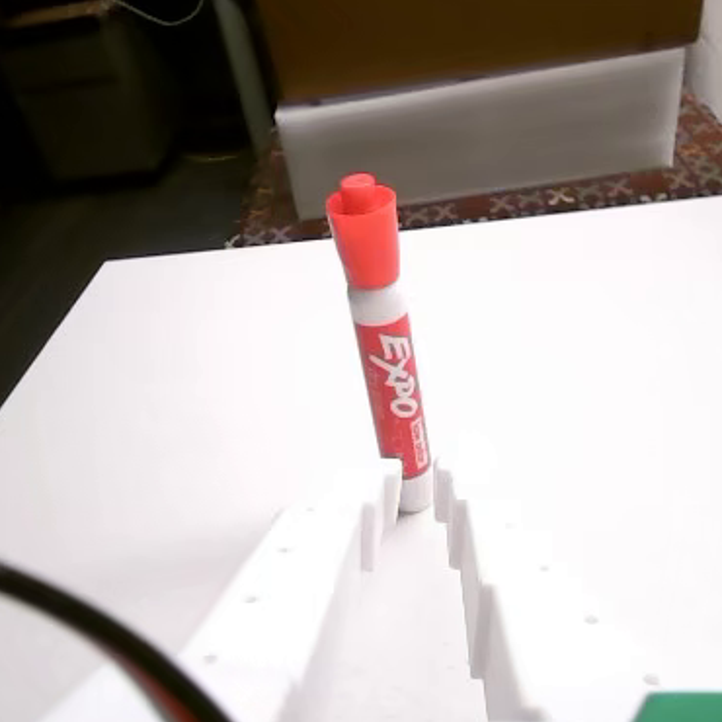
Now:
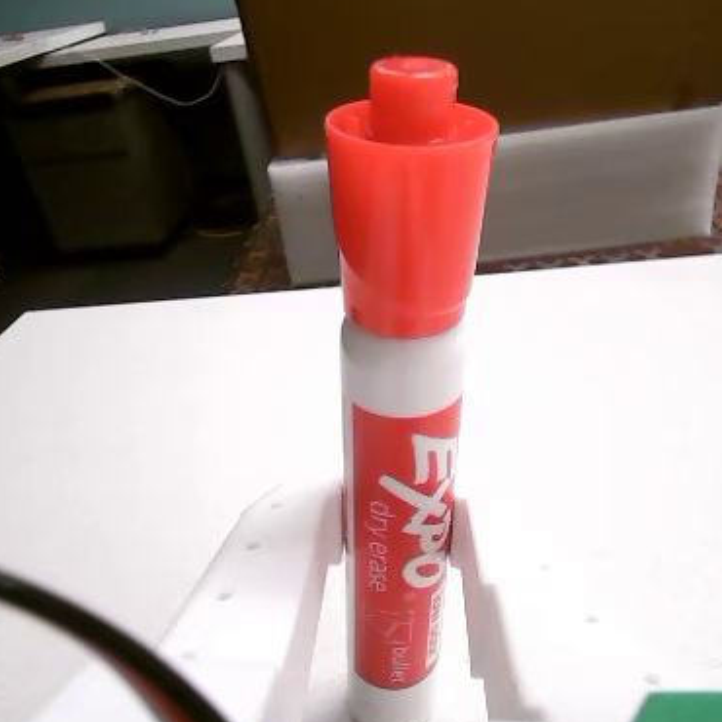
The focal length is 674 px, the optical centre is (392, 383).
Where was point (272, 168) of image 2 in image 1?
[278, 114]
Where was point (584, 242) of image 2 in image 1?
[560, 176]
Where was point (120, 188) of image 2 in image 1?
[110, 114]
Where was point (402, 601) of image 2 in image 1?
[410, 434]
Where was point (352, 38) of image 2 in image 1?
out of view
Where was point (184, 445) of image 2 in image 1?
[254, 359]
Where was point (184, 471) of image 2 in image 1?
[257, 375]
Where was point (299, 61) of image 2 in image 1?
[300, 15]
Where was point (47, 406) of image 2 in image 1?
[147, 334]
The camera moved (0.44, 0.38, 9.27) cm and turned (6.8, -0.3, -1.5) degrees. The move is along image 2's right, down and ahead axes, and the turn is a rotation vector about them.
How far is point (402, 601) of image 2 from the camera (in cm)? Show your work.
In image 1: (410, 434)
Lens distortion: small
Without the rotation = (410, 434) rotated by (-6.8, 0.3, 1.5) degrees = (411, 516)
Disparity in y = 516 - 601 = -85 px
Pixels from centre = 516 - 383 = 133 px
Depth = (focal length * move down - pixels from centre * move ahead) / disparity = (674 * 0.38 - 133 * 9.27) / (-85) = (256.12 - 1232.91) / (-85) = -976.79 / (-85) = 11.5 cm
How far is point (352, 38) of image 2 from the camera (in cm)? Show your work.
In image 1: out of view, so can't triangulate
Estimated depth: about 53.8 cm
